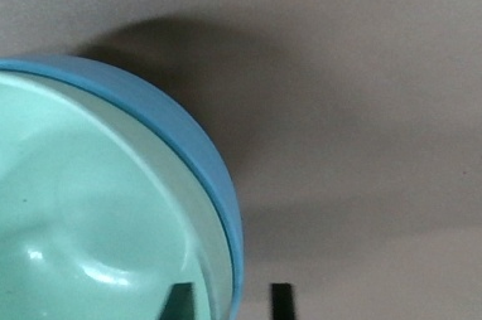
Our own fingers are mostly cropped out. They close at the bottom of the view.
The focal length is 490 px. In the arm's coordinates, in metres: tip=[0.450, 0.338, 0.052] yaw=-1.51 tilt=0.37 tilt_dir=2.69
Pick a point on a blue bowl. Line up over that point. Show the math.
Blue bowl: at (124, 90)
Going straight down, the gripper lands at: (230, 310)
Offset right in the picture ~ -0.028 m
Offset up in the picture ~ 0.077 m
Picture right, in the arm's axes = (cos(yaw), sin(yaw)) = (cos(-1.51), sin(-1.51)) = (0.061, -0.998)
Picture up, in the arm's axes = (-sin(yaw), cos(yaw)) = (0.998, 0.061)
Move = offset right * picture right + offset up * picture up = -0.028 * (0.061, -0.998) + 0.077 * (0.998, 0.061) = (0.075, 0.033) m
New position = tip + move = (0.450, 0.338) + (0.075, 0.033) = (0.525, 0.371) m
Length of the move = sqrt(0.075**2 + 0.033**2) = 0.082 m
Lined up before the move (within 0.02 m)? 0.082 >= 0.02, so no
